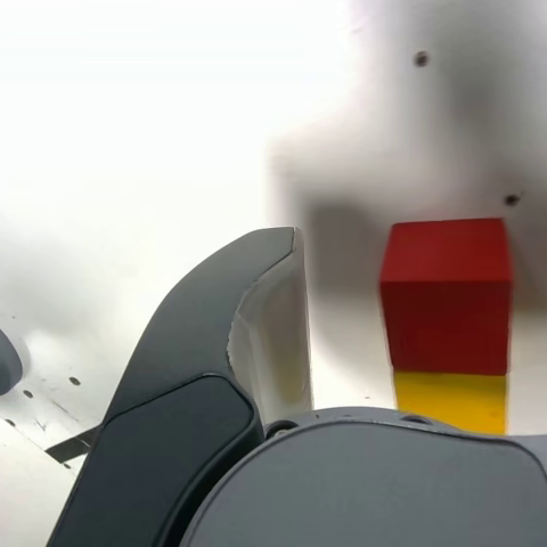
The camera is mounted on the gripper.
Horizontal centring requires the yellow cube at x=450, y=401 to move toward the left.
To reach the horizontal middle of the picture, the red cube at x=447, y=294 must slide left.
